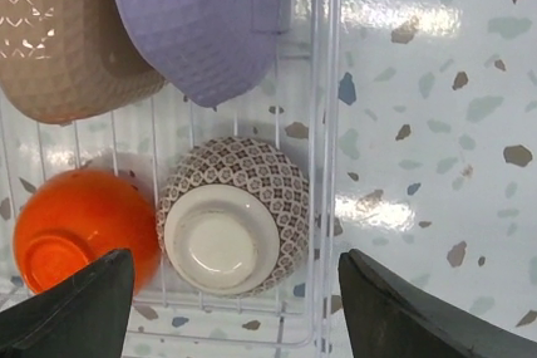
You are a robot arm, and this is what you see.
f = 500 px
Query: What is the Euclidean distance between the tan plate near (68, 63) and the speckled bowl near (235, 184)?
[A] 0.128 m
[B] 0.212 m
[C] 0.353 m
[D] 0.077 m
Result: A
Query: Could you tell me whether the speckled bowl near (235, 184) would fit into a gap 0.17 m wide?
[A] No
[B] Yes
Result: B
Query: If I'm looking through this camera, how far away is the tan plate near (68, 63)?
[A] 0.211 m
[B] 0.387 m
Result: A
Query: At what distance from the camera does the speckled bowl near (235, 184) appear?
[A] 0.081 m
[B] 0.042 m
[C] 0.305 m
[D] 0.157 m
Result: C
